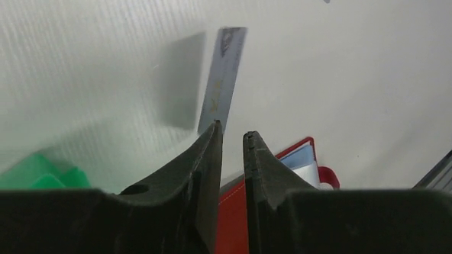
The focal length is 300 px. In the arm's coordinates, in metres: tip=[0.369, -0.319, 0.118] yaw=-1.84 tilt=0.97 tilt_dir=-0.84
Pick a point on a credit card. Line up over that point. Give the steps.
Credit card: at (230, 42)
Going straight down, the gripper lands at: (159, 113)
Gap right in the picture ~ 0.040 m
Gap up in the picture ~ 0.053 m
Picture right, in the arm's axes = (cos(yaw), sin(yaw)) = (cos(-1.84), sin(-1.84)) = (-0.266, -0.964)
Picture up, in the arm's axes = (-sin(yaw), cos(yaw)) = (0.964, -0.266)
Move = gap right * picture right + gap up * picture up = 0.040 * (-0.266, -0.964) + 0.053 * (0.964, -0.266) = (0.040, -0.053) m
New position = tip + move = (0.369, -0.319) + (0.040, -0.053) = (0.409, -0.372) m
Length of the move = sqrt(0.040**2 + (-0.053)**2) = 0.066 m
Lined up to begin with (within 0.02 m)? 0.066 >= 0.02, so no
